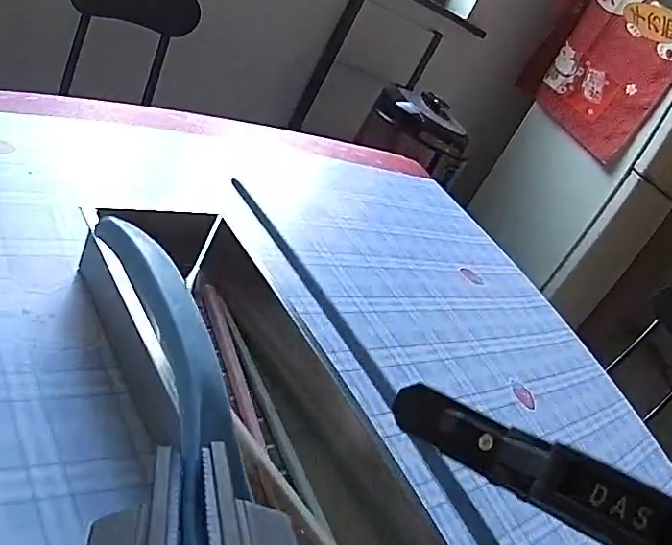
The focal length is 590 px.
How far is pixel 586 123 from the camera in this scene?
1739 millimetres

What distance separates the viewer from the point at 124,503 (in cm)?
21.9

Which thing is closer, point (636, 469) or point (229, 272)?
point (229, 272)

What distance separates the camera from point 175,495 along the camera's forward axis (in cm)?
9.6

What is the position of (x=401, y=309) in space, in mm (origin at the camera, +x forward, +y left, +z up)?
(463, -52, -28)

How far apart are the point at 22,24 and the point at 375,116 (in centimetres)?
84.8

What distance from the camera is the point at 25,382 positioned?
0.237m

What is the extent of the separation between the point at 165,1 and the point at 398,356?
2.791 ft

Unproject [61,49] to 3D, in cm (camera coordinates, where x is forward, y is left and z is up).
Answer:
(107.7, 54.3, 48.1)

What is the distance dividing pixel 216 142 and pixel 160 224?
8.98 inches

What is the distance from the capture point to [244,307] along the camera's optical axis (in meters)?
0.338

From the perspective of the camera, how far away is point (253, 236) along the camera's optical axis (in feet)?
1.432

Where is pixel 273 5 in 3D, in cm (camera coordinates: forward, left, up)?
(131.9, 12.0, 64.3)

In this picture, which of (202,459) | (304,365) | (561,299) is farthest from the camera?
(561,299)

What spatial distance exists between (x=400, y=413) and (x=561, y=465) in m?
0.069

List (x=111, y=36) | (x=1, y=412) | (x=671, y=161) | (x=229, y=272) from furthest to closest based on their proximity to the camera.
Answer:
(x=671, y=161) → (x=111, y=36) → (x=229, y=272) → (x=1, y=412)

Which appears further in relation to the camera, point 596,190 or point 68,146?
point 596,190

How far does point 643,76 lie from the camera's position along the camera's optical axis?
1592 millimetres

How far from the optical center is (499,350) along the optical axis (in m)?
0.500

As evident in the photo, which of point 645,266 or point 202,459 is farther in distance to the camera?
point 645,266

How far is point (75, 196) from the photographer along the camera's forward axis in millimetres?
363

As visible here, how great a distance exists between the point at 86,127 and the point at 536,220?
1.687 meters

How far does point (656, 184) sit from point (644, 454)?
1.494 meters
